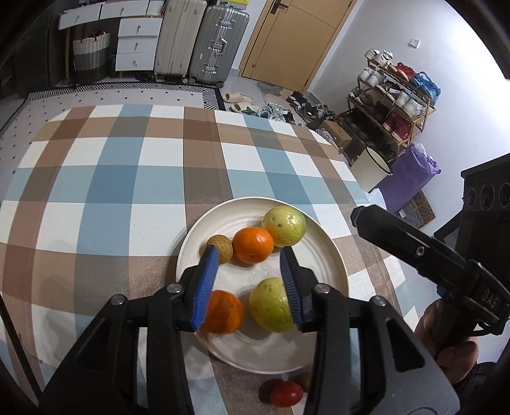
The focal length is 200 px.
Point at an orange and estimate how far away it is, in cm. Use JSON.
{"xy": [252, 244], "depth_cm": 18.3}
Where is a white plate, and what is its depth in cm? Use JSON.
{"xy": [319, 249], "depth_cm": 24.4}
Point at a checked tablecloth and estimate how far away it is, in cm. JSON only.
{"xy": [127, 179], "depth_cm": 21.7}
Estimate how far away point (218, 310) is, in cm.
13.5
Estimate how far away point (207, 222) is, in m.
0.20
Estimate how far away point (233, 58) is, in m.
1.31
